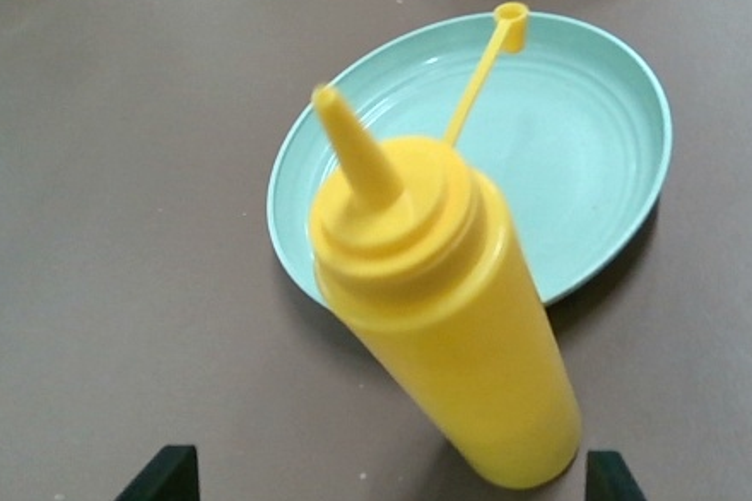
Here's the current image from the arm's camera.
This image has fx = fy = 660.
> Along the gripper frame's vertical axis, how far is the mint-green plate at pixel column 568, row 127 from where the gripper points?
Up 8.8 cm.
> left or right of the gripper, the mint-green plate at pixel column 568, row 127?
Right.
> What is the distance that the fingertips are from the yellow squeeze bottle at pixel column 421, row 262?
~6.2 cm.
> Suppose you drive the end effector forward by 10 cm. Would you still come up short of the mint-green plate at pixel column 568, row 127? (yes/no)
Yes.
